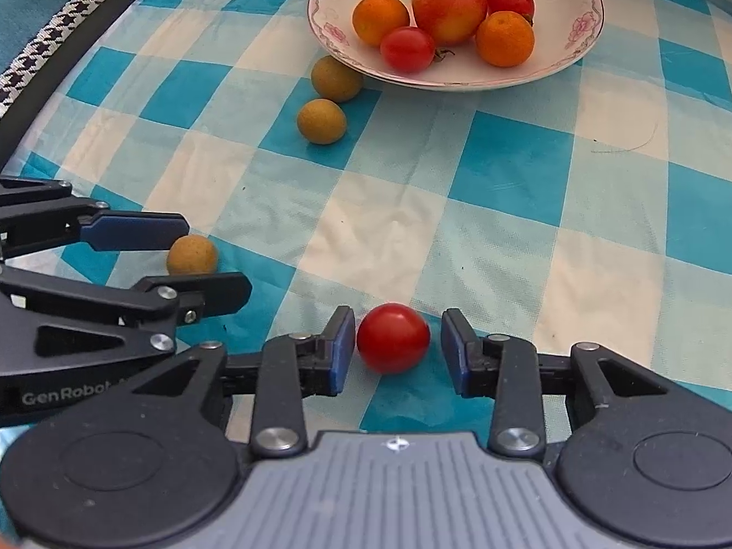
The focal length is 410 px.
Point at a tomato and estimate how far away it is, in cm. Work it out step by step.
Position in the image: (393, 337)
Edge pixels: (360, 354), (425, 321)
Size in the image = sqrt((425 - 360)**2 + (354 - 321)**2) = 73 px
Real size ~ 2.6 cm
Depth = focal length * real size / size in the image = 410 * 2.6 / 73 = 14.6 cm
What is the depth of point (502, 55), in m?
0.203
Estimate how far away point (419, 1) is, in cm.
21.0
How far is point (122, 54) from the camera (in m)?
0.274
